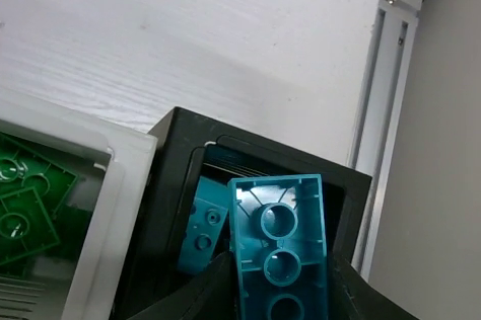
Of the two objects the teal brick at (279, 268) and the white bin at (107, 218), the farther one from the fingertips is the white bin.
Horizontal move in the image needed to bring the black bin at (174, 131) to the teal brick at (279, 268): right.
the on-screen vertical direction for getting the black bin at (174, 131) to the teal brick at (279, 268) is down
